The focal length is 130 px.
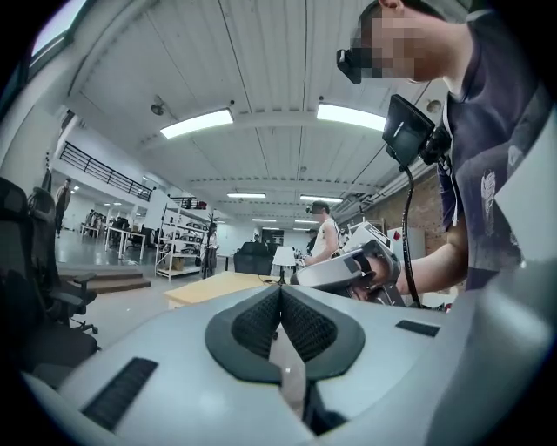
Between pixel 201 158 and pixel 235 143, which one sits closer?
pixel 235 143

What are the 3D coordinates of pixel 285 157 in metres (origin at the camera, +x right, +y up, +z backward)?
(0.140, 1.326, -2.552)

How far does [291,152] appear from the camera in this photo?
94.15 inches

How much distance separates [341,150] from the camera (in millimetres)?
2176

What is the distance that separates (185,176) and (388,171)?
5.39 meters

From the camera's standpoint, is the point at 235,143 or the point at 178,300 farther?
the point at 235,143

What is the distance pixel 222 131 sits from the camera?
6.238ft

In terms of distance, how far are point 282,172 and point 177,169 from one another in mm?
2852

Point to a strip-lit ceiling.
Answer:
[260,88]

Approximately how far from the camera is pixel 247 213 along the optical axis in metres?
4.83

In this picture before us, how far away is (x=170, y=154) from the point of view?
2.30m

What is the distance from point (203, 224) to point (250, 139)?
325.2cm

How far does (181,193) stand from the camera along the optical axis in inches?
251.68

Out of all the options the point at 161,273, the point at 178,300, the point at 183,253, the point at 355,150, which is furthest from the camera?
the point at 183,253

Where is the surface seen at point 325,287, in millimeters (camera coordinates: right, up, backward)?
(50, -69, -127)

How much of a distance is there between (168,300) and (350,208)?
15.528 feet

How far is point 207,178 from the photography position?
136.05 inches

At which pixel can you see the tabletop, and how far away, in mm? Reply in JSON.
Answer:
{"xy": [214, 287], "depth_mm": 888}

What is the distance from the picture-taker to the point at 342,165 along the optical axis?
259.7cm
